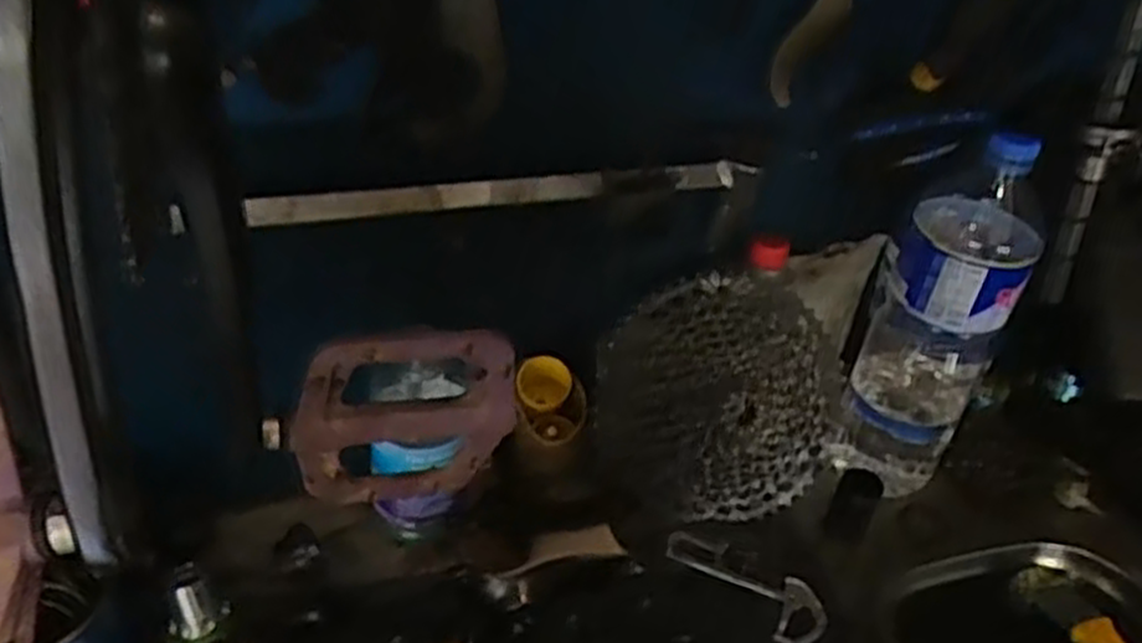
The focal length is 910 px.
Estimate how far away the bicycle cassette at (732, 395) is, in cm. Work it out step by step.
Opposite edges: (717, 270), (717, 520)
True span ≈ 19.3 cm
Apparent span = 520 - 270 = 250 px
Depth = focal length · true span / apparent span = 910 · 19.3 / 250 = 70.3 cm
